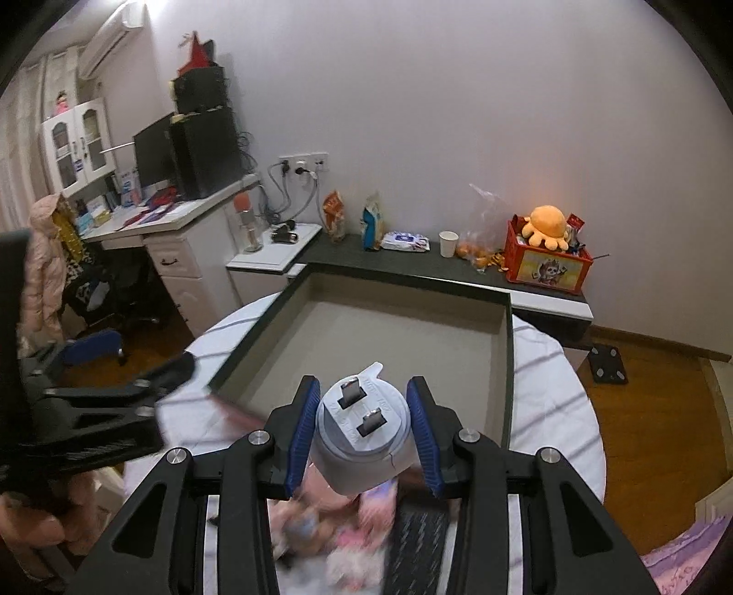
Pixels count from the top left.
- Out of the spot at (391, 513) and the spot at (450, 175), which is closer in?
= spot at (391, 513)
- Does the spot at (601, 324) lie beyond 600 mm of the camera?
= yes
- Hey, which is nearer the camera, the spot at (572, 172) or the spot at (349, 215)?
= spot at (572, 172)
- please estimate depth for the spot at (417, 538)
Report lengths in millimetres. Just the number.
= 173
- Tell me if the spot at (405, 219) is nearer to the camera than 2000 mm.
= yes
